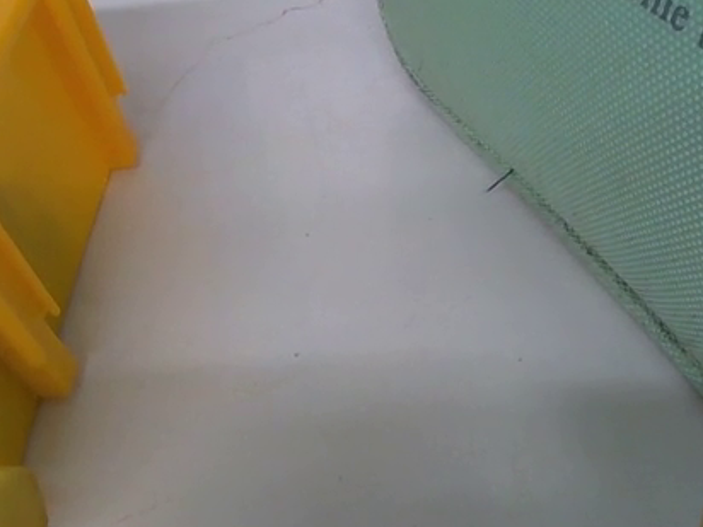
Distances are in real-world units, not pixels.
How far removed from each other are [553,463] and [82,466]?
118 mm

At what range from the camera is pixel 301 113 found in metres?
0.253

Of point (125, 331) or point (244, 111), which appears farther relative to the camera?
point (244, 111)

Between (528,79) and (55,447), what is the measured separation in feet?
0.511

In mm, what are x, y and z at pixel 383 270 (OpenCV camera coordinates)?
(10, 2, 201)

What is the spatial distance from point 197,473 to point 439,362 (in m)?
0.068

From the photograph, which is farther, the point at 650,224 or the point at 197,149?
the point at 197,149

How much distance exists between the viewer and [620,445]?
0.160 meters

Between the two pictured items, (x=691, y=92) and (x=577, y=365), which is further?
(x=577, y=365)

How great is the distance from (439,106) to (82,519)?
0.546ft

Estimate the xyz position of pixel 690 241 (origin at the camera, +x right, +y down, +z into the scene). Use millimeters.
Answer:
(71, -5, 139)

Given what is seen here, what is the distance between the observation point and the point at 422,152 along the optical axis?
232 mm

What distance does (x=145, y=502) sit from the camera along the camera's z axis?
0.539ft

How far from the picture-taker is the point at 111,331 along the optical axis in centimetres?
19.8

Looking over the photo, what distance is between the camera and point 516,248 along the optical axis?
202 millimetres

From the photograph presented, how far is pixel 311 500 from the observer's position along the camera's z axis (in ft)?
0.525

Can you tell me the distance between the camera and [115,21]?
0.307 m

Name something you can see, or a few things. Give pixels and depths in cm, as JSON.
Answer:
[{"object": "mint-green bag", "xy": [676, 113], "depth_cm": 12.9}]
